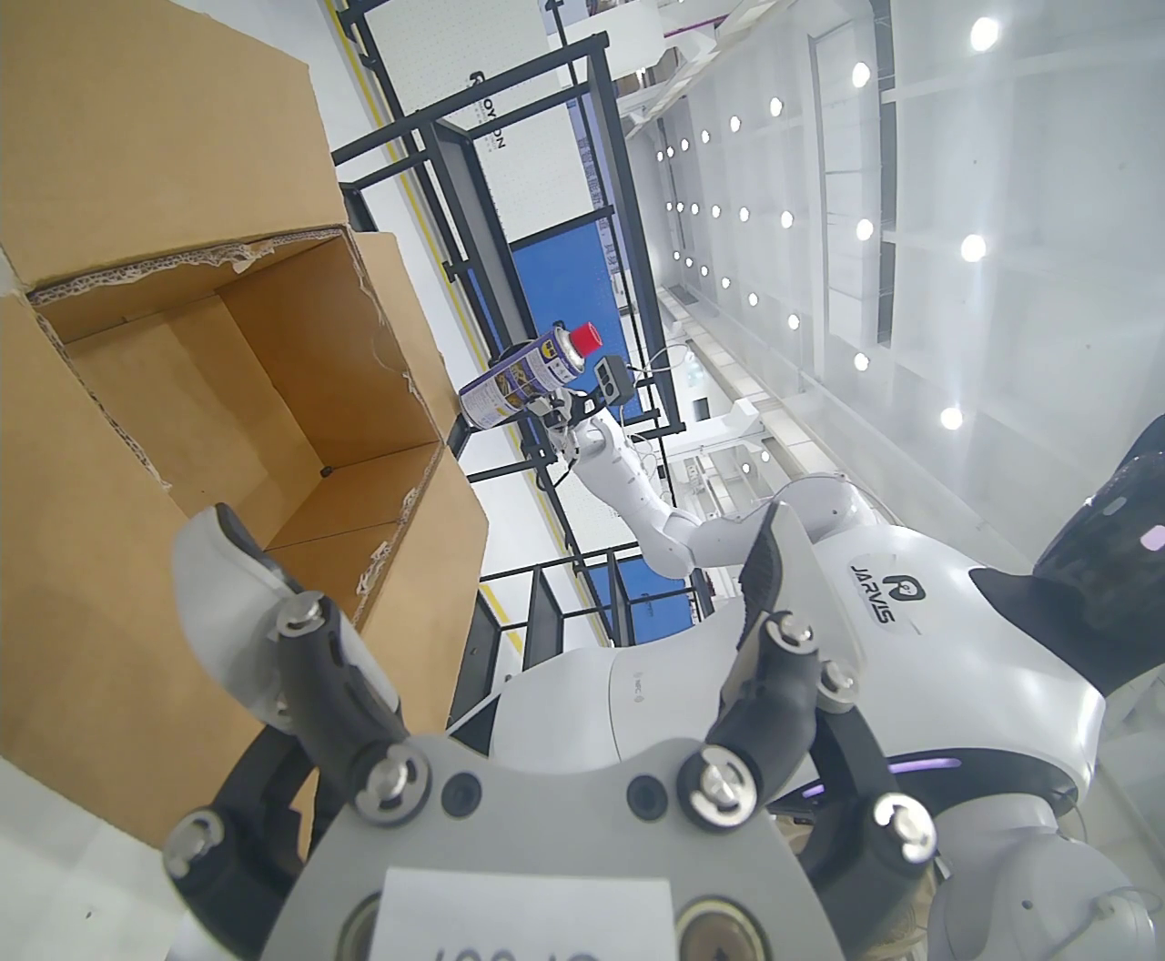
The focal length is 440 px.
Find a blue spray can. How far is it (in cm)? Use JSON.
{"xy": [548, 361], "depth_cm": 53.7}
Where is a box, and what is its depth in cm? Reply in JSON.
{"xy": [204, 338], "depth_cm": 39.1}
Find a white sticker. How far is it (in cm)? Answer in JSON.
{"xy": [434, 915], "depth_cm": 4.6}
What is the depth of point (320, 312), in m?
0.42
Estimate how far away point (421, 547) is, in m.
0.39
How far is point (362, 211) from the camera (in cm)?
116.8
